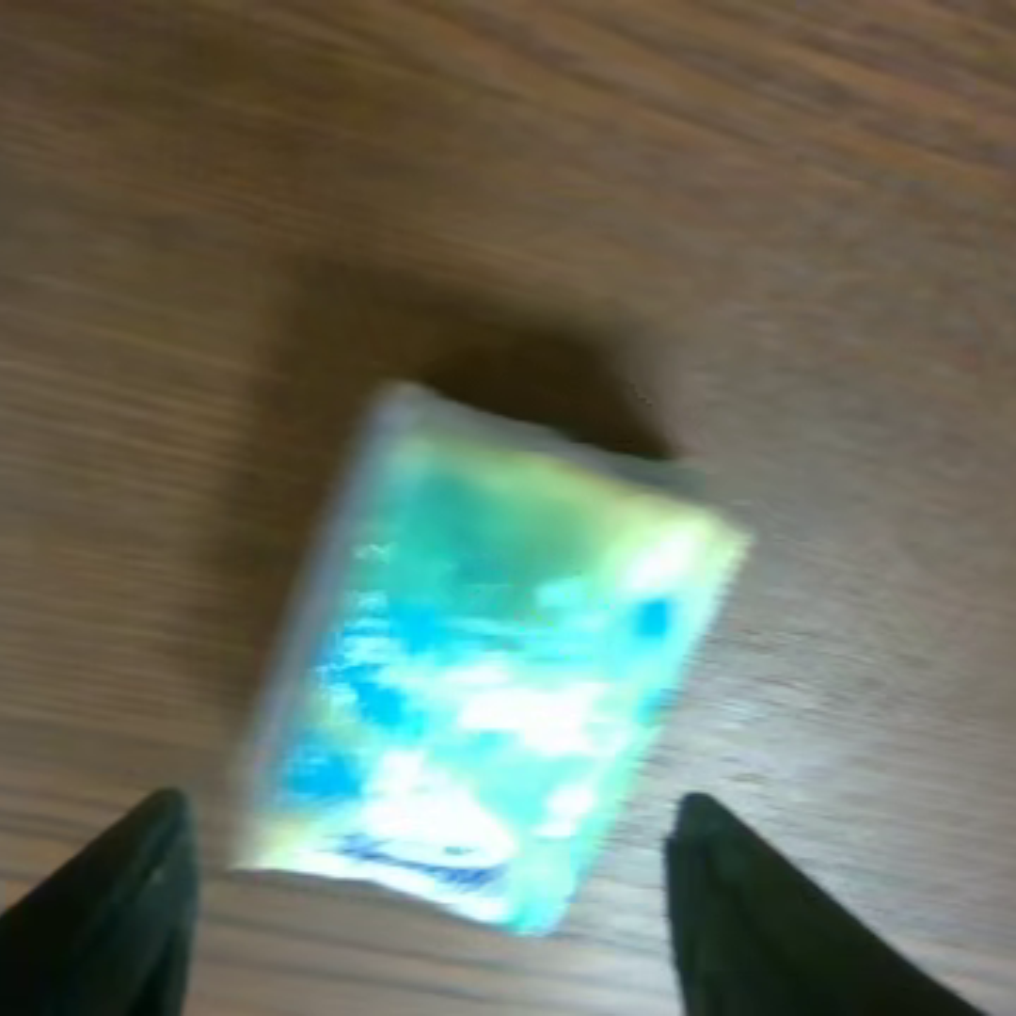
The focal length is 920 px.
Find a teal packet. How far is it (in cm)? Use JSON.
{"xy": [526, 563], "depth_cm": 11.4}
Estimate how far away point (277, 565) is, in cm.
14.9
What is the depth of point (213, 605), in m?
0.151
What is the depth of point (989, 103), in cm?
13.2
